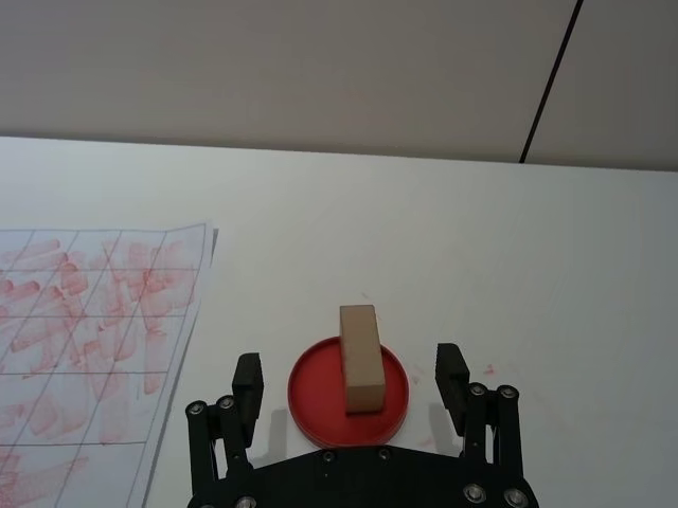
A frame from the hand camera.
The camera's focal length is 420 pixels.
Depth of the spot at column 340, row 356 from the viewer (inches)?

9 in

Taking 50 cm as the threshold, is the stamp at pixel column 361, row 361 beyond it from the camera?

No

